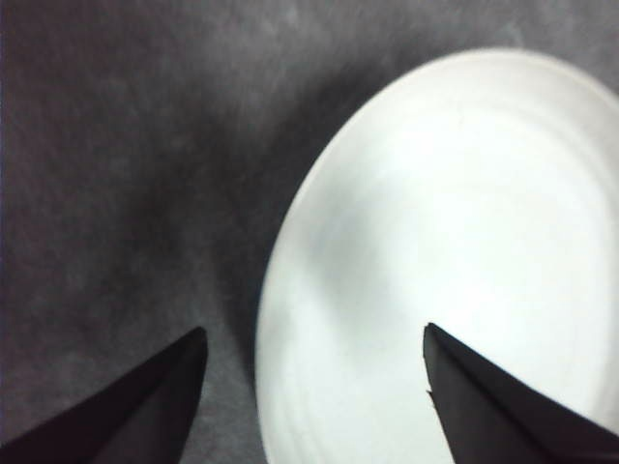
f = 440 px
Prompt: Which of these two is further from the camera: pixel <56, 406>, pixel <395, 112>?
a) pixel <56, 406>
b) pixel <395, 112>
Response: b)

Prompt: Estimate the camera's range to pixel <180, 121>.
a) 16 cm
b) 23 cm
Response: a)

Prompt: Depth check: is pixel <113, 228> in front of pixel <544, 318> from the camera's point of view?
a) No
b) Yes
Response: b)

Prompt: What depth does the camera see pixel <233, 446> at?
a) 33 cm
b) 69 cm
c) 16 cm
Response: c)

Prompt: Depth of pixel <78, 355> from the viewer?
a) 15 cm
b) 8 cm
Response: a)

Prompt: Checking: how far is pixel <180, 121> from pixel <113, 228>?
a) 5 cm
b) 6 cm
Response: a)

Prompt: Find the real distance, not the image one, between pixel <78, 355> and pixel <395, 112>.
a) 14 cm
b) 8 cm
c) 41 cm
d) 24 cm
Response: a)

